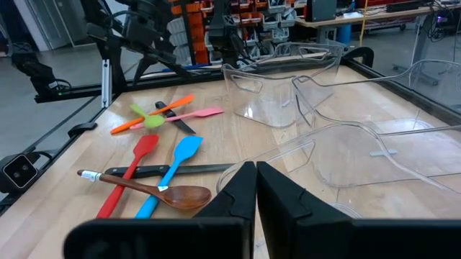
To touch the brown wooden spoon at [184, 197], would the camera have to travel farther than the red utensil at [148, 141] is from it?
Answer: no
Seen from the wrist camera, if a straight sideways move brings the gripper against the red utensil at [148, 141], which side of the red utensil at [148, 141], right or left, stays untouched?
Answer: left
